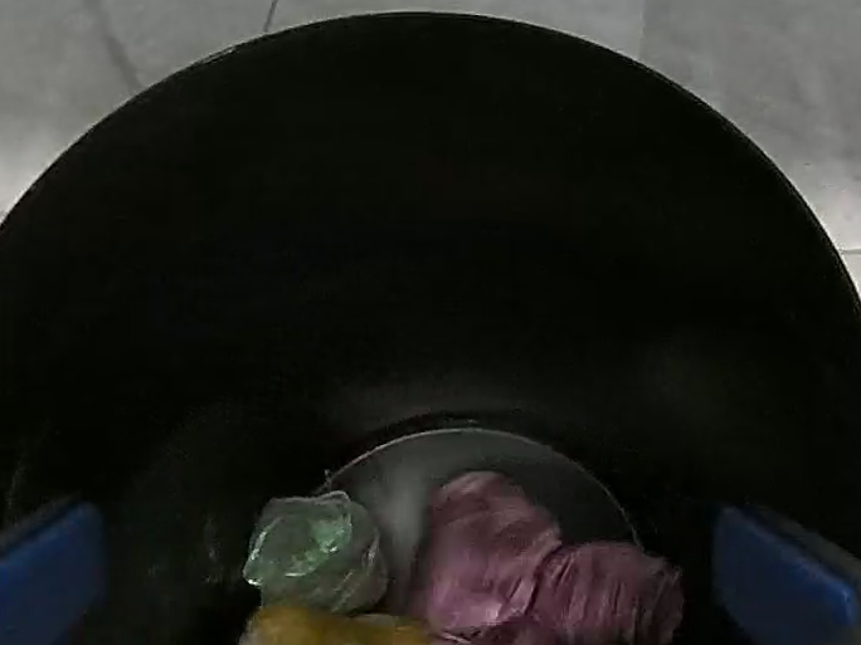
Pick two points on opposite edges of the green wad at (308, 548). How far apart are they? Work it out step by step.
Real size ~ 5.9 cm
Edge pixels: (249, 541), (384, 558)
Size in the image = sqrt((384 - 249)**2 + (558 - 541)**2) = 136 px
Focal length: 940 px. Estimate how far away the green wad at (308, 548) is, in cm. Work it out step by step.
Distance from the camera = focal length * real size / size in the image = 940 * 5.9 / 136 = 40.8 cm
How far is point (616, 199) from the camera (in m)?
0.26
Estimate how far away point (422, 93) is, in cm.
25.4
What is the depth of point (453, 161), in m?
0.27
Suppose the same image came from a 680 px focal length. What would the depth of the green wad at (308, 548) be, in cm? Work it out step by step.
Distance from the camera = focal length * real size / size in the image = 680 * 5.9 / 136 = 29.5 cm
